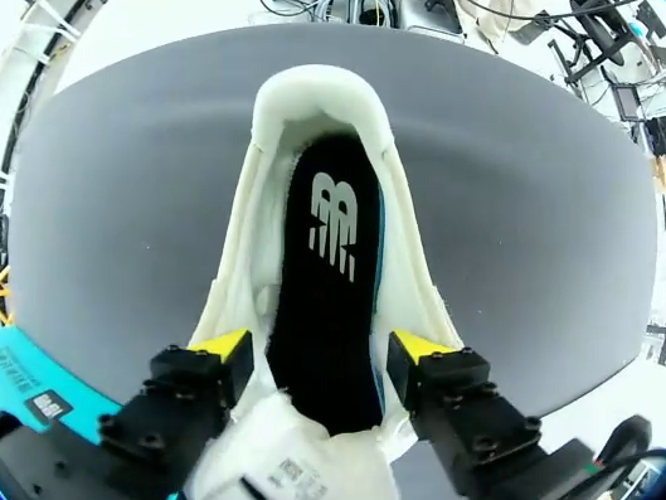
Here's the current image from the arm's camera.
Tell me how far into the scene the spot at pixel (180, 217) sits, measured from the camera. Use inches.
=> 7.3 inches
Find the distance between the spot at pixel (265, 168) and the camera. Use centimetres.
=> 10.4 centimetres
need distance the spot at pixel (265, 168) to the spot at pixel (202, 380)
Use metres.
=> 0.084 metres
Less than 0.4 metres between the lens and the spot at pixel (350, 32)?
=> Yep
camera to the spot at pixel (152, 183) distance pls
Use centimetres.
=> 18.4 centimetres
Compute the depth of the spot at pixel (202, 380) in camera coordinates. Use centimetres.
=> 6.7 centimetres
